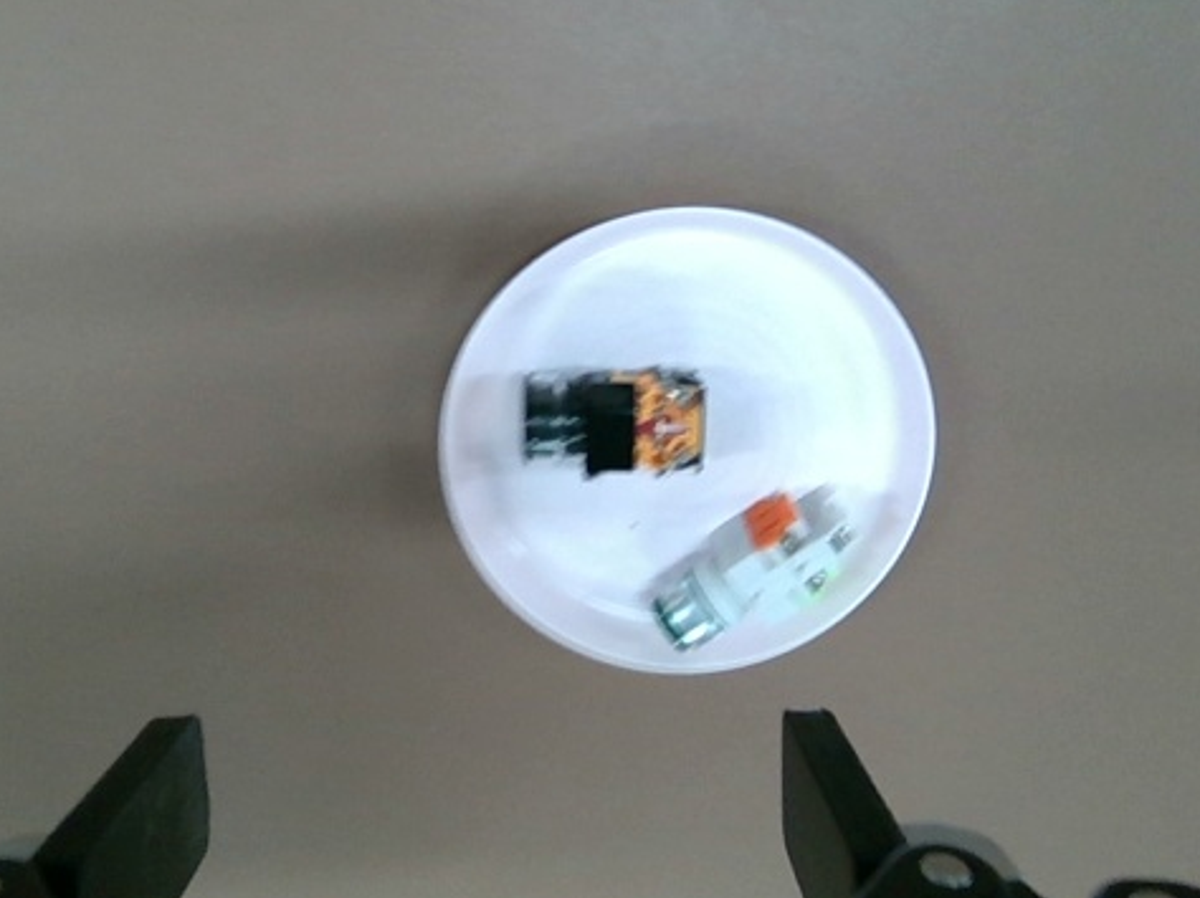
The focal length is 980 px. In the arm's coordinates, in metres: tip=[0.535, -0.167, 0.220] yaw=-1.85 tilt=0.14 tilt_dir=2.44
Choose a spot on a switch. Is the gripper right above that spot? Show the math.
Switch: at (611, 423)
Spot straight below the gripper: (555, 400)
Error right in the picture: about 0.021 m
Error up in the picture: about -0.007 m
Picture right, in the arm's axes = (cos(yaw), sin(yaw)) = (cos(-1.85), sin(-1.85)) = (-0.276, -0.961)
Picture up, in the arm's axes = (-sin(yaw), cos(yaw)) = (0.961, -0.276)
Move = error right * picture right + error up * picture up = 0.021 * (-0.276, -0.961) + (-0.007) * (0.961, -0.276) = (-0.013, -0.018) m
Goal = tip + move = (0.535, -0.167) + (-0.013, -0.018) = (0.522, -0.185) m
Distance to move = sqrt((-0.013)^2 + (-0.018)^2) = 0.022 m
Lined up (within 0.02 m)? 0.022 >= 0.02, so no
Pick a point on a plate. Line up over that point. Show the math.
Plate: at (854, 332)
Spot straight below the gripper: (555, 400)
Error right in the picture: about 0.112 m
Error up in the picture: about 0.023 m
Picture right, in the arm's axes = (cos(yaw), sin(yaw)) = (cos(-1.85), sin(-1.85)) = (-0.276, -0.961)
Picture up, in the arm's axes = (-sin(yaw), cos(yaw)) = (0.961, -0.276)
Move = error right * picture right + error up * picture up = 0.112 * (-0.276, -0.961) + 0.023 * (0.961, -0.276) = (-0.009, -0.114) m
Goal = tip + move = (0.535, -0.167) + (-0.009, -0.114) = (0.526, -0.281) m
Distance to move = sqrt((-0.009)^2 + (-0.114)^2) = 0.114 m
Lined up already (within 0.02 m)? 0.114 >= 0.02, so no
